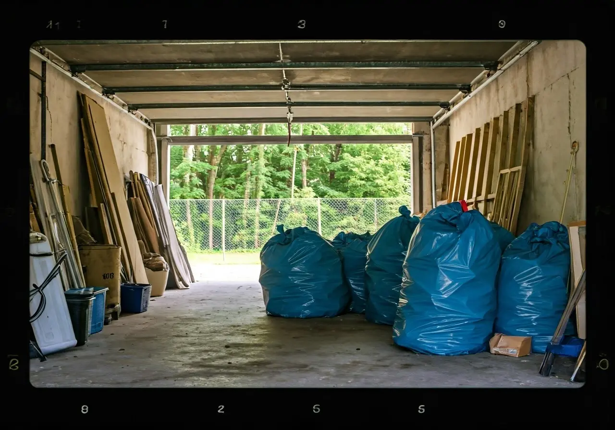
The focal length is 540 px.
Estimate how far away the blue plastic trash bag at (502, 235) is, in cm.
396.5
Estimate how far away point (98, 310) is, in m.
4.227
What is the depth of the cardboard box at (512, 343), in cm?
329.9
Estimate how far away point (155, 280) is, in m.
6.574
